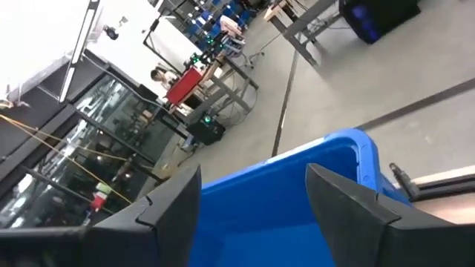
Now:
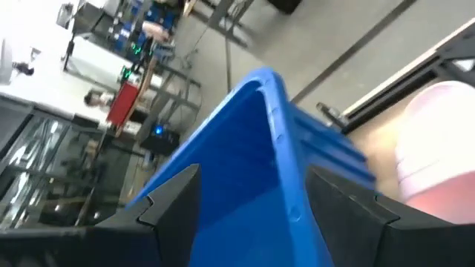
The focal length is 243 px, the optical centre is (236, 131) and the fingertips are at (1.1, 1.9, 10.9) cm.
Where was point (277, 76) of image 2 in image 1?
[375, 144]
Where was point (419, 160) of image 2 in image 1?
out of view
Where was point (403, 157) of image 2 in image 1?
out of view
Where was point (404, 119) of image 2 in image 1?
out of view
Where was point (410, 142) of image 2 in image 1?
out of view
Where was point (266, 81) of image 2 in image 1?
[363, 145]
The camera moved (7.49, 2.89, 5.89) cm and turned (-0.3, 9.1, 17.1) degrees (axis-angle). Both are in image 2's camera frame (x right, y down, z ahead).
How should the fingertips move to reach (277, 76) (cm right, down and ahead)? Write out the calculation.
Match in image 1: (375, 144)
Lens distortion: small
With the camera's turn undone = (375, 144) rotated by (0.3, -9.1, -17.1) degrees = (326, 109)
Shift in x = 326 − 277 = 49 px
Pixels from centre = 326 − 236 = 90 px
Depth = (focal length × move right − pixels from centre × move ahead) / shift = (243 × 7.49 − 90 × 5.89) / 49 = (1820.07 − 530.1) / 49 = 1289.97 / 49 = 26.3 cm
Right of the camera ≈ 4.5 cm
Down from the camera ≈ -6.1 cm
From the fingertips = (right, down, depth) − fingertips = (4.5, -6.1, 26.3) − (1.1, 1.9, 10.9) = (3.4, -8.0, 15.4) cm
Between the fingers? no
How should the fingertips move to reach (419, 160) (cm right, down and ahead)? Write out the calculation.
Match in image 1: out of view, so can't triangulate
Depth by eye ≈ 24.1 cm
Right of the camera ≈ 18.5 cm
Down from the camera ≈ 2.9 cm
From the fingertips = (right, down, depth) − fingertips = (18.5, 2.9, 24.1) − (1.1, 1.9, 10.9) = (17.4, 1.0, 13.2) cm
Between the fingers? no
